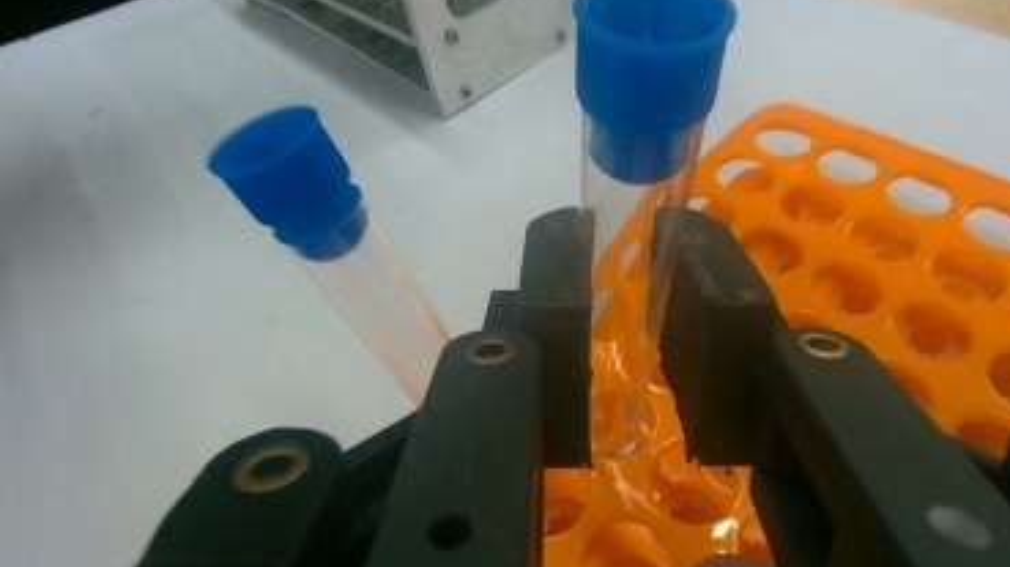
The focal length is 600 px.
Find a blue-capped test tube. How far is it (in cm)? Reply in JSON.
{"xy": [655, 15], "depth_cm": 5.6}
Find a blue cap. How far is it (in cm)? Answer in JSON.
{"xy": [280, 162], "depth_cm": 7.9}
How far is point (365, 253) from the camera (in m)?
0.096
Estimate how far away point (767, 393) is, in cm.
7.7
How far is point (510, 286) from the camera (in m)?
0.231
